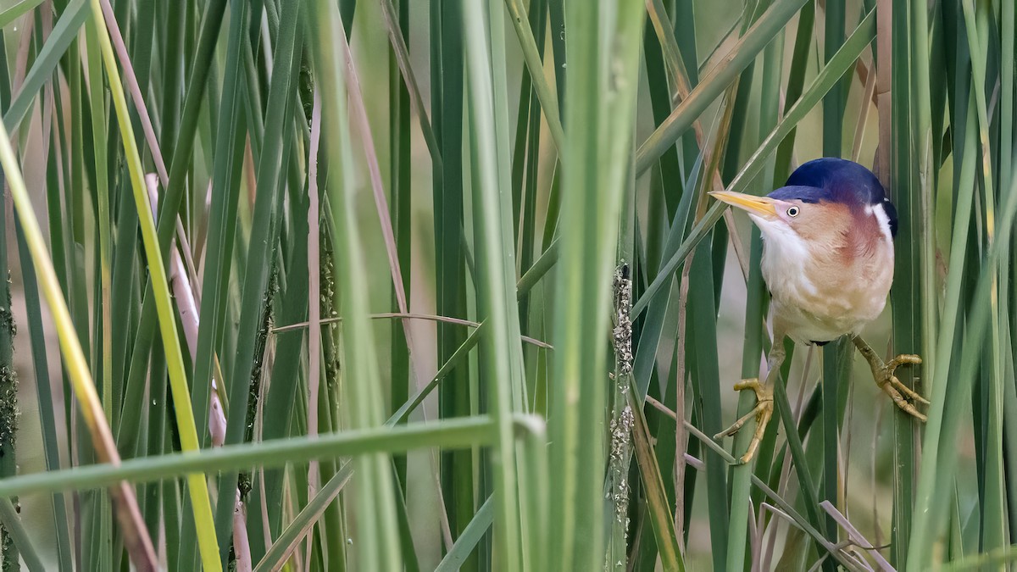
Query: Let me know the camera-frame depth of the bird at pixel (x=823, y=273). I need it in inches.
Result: 28.9
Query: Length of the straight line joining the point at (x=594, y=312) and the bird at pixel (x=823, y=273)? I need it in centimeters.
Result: 34.4
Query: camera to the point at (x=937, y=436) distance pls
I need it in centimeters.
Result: 58.0
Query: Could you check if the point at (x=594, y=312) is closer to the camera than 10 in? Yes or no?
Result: no
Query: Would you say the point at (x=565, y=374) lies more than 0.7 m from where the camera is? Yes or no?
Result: no
